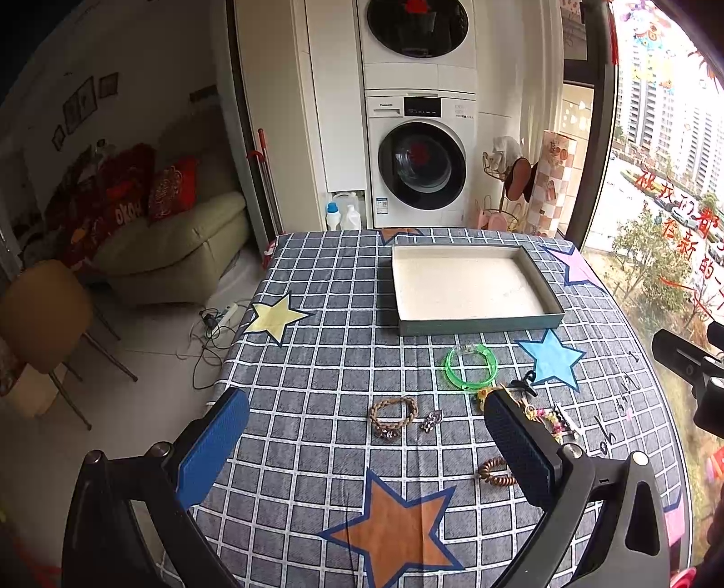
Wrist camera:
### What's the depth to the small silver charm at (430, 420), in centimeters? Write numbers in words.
Thirty-two centimetres

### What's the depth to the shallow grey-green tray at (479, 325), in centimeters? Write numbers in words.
Forty centimetres

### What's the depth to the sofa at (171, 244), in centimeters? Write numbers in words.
One hundred one centimetres

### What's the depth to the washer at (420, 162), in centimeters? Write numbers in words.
One hundred thirty-five centimetres

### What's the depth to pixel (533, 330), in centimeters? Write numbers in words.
Forty-one centimetres

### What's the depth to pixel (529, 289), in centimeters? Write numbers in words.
Forty-eight centimetres

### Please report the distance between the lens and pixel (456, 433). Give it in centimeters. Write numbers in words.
Thirty centimetres

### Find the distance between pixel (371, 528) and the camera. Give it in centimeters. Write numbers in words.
Twenty-two centimetres

